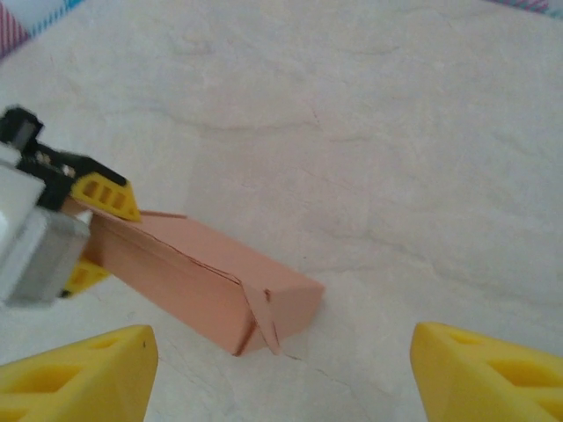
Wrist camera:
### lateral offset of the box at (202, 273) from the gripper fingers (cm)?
left 4.5 cm

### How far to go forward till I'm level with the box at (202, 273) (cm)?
9.3 cm

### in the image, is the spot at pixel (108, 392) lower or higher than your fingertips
lower

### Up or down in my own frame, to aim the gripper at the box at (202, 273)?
down

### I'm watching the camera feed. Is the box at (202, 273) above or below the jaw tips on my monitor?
above

